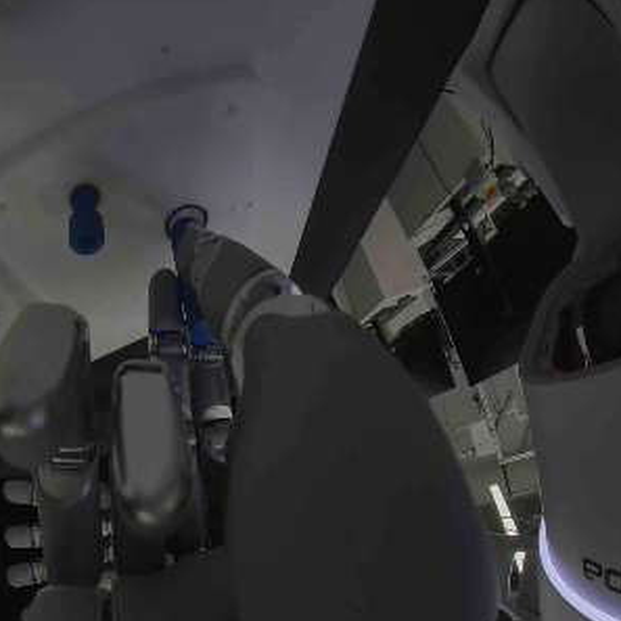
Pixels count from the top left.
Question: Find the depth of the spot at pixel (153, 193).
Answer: ~105 mm

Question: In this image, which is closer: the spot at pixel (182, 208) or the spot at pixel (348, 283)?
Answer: the spot at pixel (182, 208)

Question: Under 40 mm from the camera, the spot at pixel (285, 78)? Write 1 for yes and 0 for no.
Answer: 0

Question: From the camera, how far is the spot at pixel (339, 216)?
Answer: ~222 mm

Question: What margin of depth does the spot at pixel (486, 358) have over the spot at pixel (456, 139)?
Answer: ~181 mm

